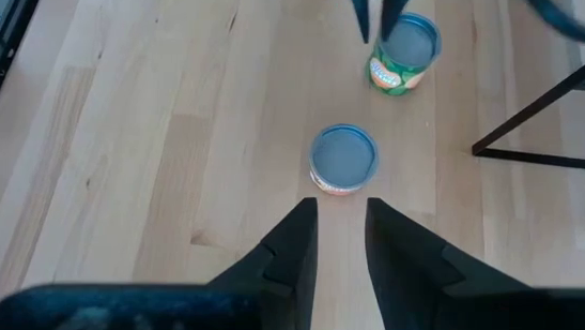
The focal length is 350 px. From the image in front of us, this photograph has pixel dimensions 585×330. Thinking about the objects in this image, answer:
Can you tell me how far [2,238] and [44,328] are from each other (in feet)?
1.271

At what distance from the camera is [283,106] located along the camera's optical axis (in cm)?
37.3

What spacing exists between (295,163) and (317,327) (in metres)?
0.155

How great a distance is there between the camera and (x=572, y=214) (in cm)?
34.2

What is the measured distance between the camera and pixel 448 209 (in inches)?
13.45

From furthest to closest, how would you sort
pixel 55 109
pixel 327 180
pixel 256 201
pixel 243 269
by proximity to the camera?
pixel 55 109, pixel 256 201, pixel 327 180, pixel 243 269

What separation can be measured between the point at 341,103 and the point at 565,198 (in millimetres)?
253

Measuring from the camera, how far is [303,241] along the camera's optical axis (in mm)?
75

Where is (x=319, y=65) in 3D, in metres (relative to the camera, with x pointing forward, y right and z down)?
(0.389, 0.031, -0.113)

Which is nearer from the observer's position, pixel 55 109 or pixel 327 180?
pixel 327 180

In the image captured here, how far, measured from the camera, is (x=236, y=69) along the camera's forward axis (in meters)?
0.385

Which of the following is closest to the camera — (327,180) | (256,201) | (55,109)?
(327,180)

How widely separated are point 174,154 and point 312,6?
241mm

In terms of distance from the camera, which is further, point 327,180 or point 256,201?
point 256,201

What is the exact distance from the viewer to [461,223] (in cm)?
33.8

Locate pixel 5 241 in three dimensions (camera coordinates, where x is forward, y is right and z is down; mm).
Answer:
(326, -269, 72)

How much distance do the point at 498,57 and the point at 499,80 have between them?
0.033m

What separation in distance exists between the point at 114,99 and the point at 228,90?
12.2cm

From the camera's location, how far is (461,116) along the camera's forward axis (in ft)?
1.225

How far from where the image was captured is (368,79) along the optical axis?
385 mm

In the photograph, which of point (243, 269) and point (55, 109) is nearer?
point (243, 269)

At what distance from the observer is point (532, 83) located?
0.387 meters

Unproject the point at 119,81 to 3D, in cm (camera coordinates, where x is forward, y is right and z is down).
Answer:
(37.8, -19.0, -9.1)
